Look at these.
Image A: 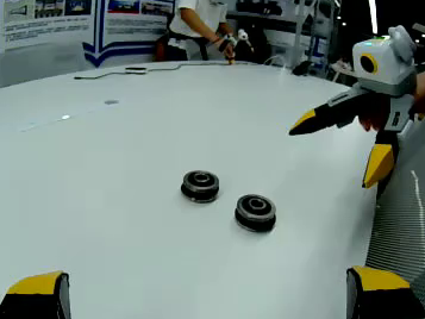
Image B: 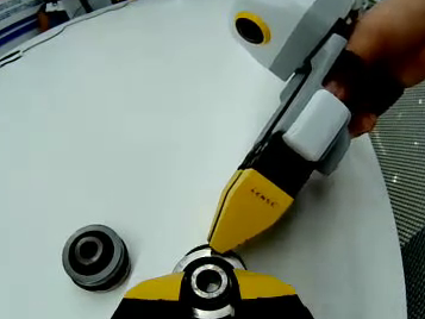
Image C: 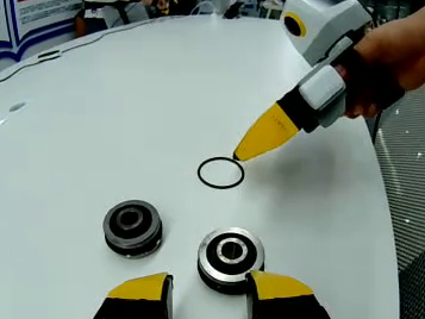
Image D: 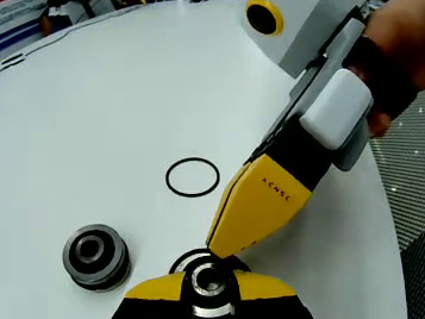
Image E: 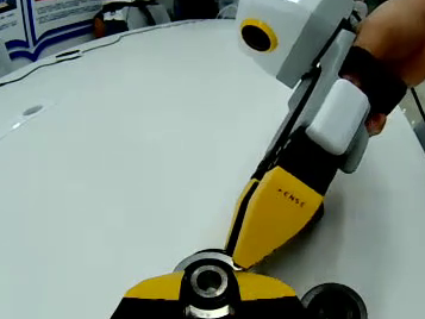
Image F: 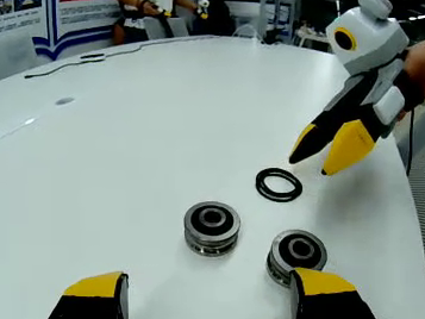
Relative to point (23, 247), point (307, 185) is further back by 9.8 cm.
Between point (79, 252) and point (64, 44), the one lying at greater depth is point (64, 44).
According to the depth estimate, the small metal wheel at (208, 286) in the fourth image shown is 12.5 cm from the camera.
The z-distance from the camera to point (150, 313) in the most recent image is 13.3 cm.
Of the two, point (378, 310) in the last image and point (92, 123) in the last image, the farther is point (92, 123) in the last image.
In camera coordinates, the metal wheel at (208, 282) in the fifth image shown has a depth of 12.5 cm.
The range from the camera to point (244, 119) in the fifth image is 30.8 cm.
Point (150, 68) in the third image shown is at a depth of 50.9 cm.
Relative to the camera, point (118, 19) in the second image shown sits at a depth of 79.5 cm.
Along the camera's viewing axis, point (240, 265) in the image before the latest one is 12.0 cm out.
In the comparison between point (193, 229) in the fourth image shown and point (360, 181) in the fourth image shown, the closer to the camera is point (193, 229) in the fourth image shown.
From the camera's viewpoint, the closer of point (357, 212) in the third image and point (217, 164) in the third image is point (357, 212) in the third image.
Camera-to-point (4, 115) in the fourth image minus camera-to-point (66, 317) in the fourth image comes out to 20.5 cm.
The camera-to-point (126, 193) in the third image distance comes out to 21.4 cm.
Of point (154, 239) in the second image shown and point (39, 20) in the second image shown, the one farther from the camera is point (39, 20) in the second image shown.
